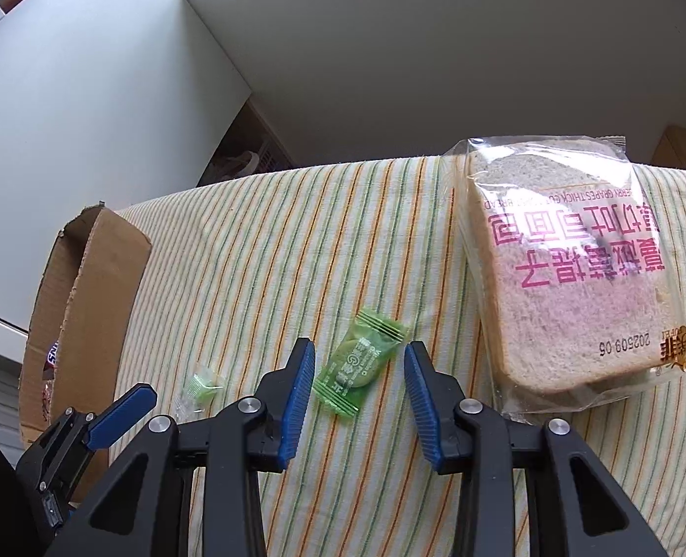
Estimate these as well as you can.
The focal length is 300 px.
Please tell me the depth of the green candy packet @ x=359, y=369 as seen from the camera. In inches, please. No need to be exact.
Estimated at 5 inches.
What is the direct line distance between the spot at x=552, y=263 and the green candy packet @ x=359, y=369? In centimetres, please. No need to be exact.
9 centimetres
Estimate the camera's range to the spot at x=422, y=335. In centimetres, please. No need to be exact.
I'd say 13 centimetres.
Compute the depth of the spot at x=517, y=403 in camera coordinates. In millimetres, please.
75 millimetres from the camera.
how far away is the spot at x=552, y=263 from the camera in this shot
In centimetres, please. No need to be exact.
It's about 8 centimetres away.
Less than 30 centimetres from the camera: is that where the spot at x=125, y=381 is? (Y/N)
Y
